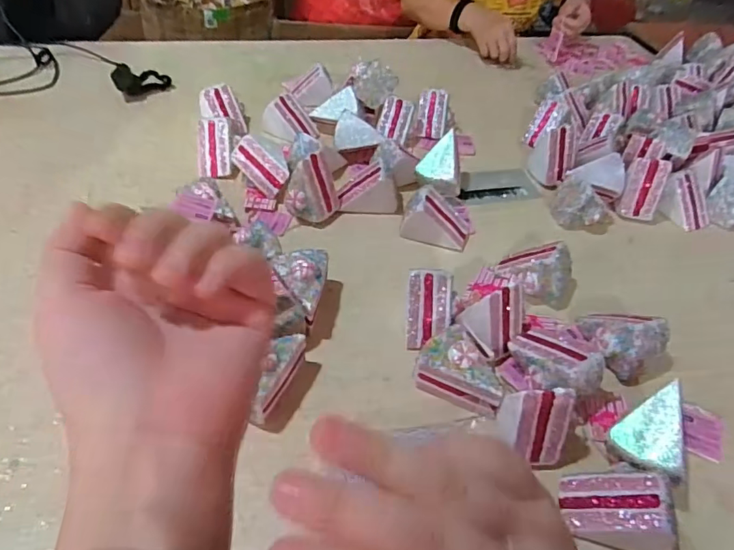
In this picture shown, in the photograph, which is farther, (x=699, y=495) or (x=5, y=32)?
(x=5, y=32)

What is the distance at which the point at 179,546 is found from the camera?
0.572 feet

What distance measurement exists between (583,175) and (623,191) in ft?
0.207

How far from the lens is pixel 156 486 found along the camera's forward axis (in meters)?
0.175

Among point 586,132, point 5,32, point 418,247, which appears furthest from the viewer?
point 5,32

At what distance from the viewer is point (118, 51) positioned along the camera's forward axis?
105.6cm

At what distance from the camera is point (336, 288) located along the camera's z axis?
60.9cm

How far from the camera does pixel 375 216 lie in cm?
71.9

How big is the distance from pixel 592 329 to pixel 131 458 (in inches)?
20.35

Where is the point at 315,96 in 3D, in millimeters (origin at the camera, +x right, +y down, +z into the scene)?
(-93, -324, 915)

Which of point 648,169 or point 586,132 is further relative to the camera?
point 586,132

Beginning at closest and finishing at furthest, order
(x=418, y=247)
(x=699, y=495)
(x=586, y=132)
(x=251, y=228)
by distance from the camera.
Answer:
(x=699, y=495) → (x=251, y=228) → (x=418, y=247) → (x=586, y=132)

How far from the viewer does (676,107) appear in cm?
94.6

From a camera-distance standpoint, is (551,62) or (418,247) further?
(551,62)

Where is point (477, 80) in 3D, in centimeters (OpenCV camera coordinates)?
(27.7, -48.7, 125.5)

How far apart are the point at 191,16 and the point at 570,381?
6.438ft

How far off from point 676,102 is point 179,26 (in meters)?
1.706

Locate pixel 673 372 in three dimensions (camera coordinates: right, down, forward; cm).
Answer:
(35.1, 11.2, 57.4)

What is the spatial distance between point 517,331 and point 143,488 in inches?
17.48

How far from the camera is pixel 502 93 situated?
121.4 cm

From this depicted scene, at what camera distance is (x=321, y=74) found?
0.914 m

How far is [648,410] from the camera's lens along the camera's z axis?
450 mm

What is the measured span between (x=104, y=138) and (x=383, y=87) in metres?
0.470
